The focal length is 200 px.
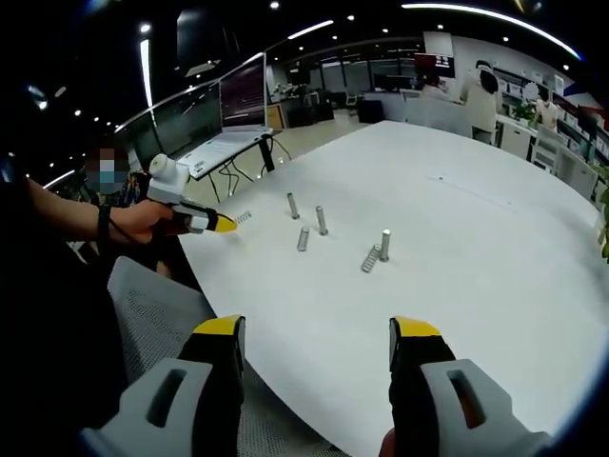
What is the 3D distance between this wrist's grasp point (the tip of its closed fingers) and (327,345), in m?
0.12

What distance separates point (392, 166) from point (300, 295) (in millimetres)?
463

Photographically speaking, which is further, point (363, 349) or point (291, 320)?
point (291, 320)

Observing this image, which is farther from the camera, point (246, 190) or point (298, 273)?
point (246, 190)

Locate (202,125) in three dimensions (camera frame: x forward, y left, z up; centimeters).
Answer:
(443.8, 308.5, 300.8)

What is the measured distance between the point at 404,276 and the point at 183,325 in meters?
0.34

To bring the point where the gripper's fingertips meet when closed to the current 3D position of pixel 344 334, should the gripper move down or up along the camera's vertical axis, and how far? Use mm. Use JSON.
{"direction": "down", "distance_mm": 67}

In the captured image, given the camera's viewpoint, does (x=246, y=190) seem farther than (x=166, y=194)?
Yes

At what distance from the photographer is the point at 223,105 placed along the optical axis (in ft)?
2.06

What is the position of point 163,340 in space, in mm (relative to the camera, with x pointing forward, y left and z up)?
(166, 179, -129)

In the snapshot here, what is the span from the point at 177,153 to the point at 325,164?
5639 millimetres

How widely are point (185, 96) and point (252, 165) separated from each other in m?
3.76

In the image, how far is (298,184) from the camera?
54.6 centimetres

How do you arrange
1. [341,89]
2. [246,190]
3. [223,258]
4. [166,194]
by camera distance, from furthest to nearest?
[341,89]
[246,190]
[223,258]
[166,194]

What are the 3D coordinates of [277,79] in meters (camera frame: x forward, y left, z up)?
(4.368, 0.979, 4.271)

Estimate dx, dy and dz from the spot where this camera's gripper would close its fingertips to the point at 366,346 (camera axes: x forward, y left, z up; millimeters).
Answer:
(85, -62, -76)

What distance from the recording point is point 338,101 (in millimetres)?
4537

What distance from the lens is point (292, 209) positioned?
1.364 feet

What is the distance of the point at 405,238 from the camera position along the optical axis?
1.074 ft

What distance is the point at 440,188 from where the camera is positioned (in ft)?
1.39

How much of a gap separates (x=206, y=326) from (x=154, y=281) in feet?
0.81

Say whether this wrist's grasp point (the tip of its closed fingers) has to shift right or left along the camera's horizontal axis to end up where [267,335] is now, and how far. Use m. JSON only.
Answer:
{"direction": "left", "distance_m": 0.065}

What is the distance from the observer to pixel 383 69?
141.70 inches

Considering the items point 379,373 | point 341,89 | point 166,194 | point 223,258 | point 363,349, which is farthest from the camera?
point 341,89

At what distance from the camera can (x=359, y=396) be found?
0.540 feet

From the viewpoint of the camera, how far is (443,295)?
0.761 ft

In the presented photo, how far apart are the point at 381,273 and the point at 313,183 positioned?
33.1 cm
